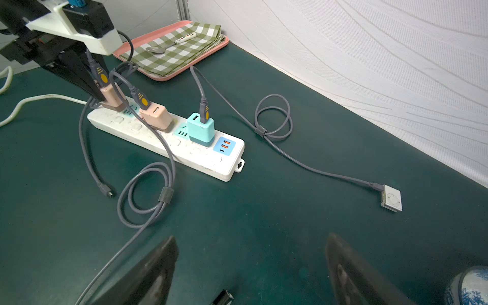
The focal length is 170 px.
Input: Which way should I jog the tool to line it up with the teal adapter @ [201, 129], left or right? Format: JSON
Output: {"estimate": "left"}
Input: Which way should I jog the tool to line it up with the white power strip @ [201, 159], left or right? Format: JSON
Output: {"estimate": "left"}
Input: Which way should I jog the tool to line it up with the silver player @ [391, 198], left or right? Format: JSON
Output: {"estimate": "right"}
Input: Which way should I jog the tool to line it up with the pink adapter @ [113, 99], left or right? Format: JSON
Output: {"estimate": "left"}
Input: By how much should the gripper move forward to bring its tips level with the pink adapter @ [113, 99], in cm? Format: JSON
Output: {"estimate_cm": 24.4}
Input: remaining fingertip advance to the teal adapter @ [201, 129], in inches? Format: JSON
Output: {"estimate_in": 8.4}
